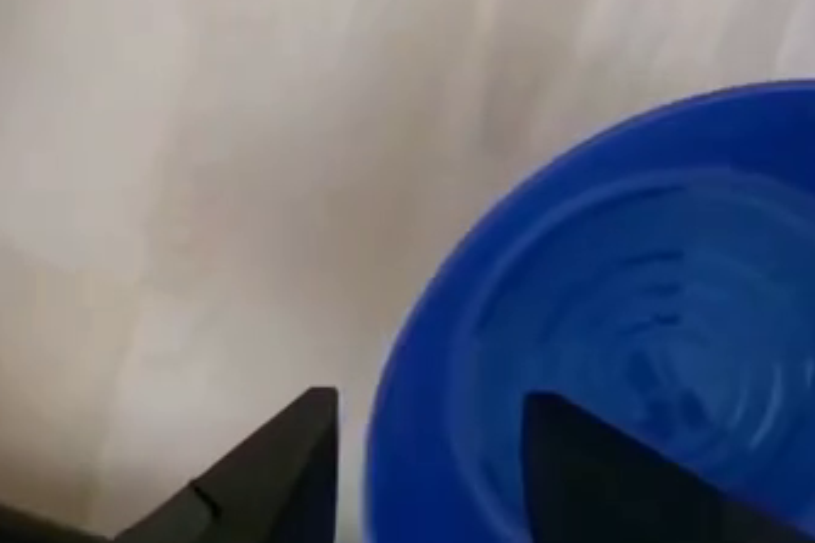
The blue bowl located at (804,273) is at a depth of 15 cm.
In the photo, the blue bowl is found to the right of the gripper.
